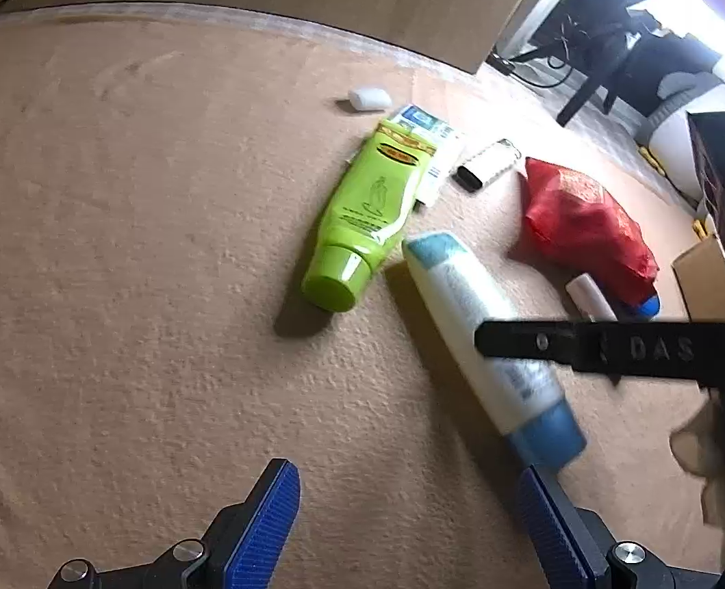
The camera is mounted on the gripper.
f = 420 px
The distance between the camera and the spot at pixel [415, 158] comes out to 0.260 m.
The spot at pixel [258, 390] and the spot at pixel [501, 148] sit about 0.268 m from each other.
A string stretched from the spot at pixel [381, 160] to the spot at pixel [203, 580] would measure 0.234 m.
